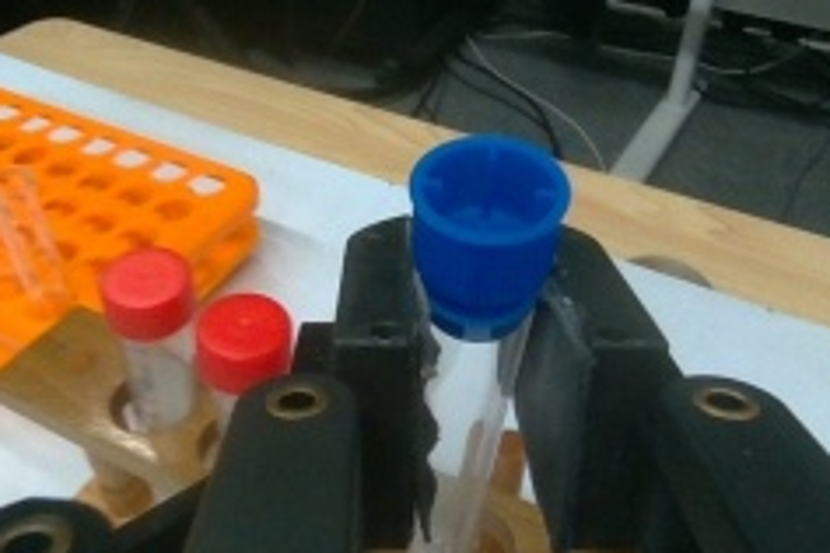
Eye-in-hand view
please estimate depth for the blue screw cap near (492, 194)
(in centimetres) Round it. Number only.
7

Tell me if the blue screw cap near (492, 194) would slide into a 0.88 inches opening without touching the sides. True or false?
true

